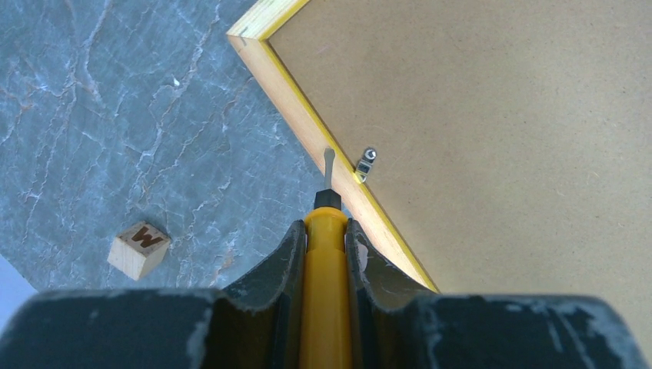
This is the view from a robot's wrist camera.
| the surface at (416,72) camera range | 0.179 meters. |
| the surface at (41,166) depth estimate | 0.288 meters. |
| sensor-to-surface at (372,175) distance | 0.205 meters. |
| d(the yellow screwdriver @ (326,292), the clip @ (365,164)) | 0.116 meters. |
